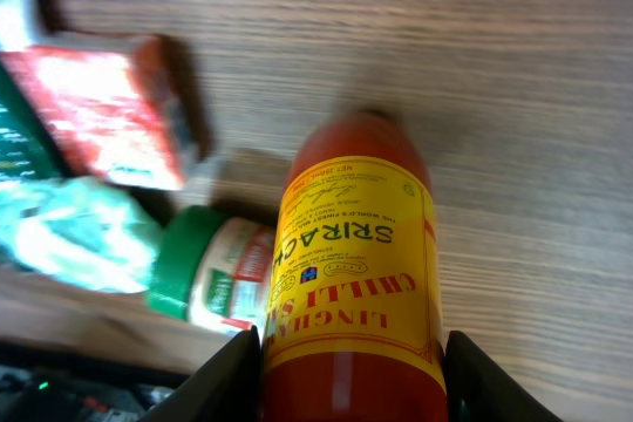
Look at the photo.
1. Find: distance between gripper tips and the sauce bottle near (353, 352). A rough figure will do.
0.02 metres
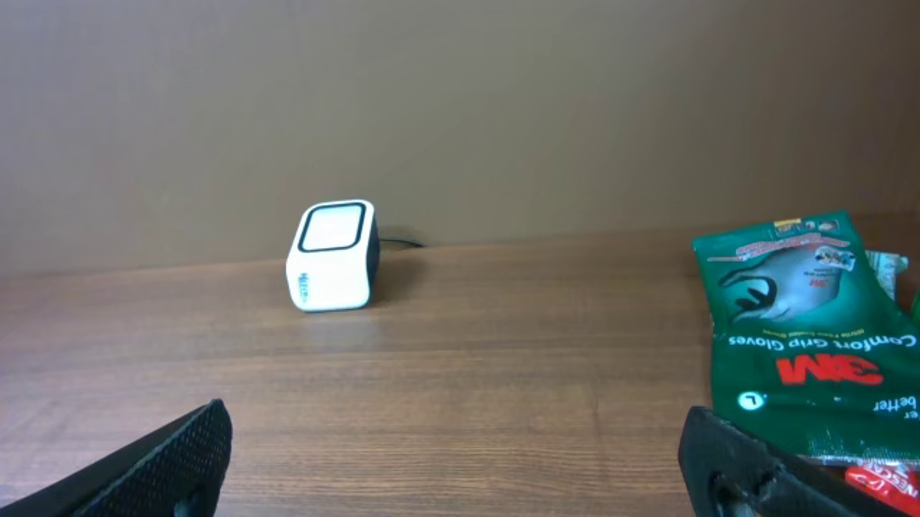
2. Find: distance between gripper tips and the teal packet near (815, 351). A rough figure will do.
0.37 metres
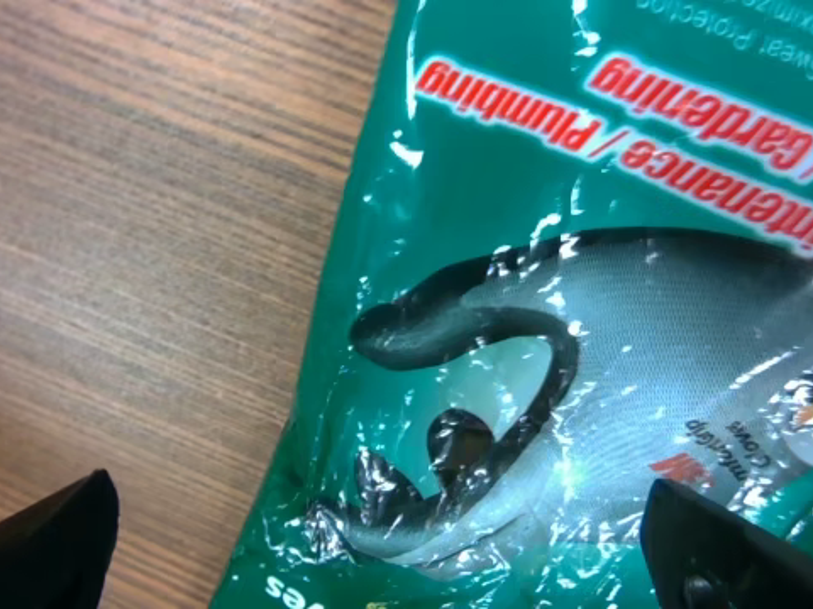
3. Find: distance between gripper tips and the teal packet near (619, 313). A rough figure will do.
0.06 metres
